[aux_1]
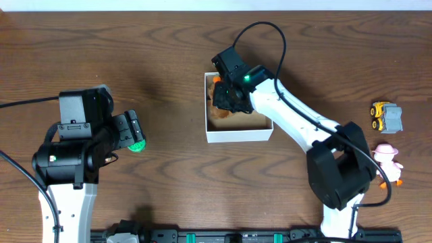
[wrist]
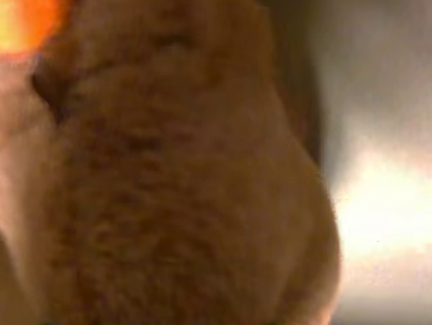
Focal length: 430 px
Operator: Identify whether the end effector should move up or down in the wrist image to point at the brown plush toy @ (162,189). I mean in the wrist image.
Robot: up
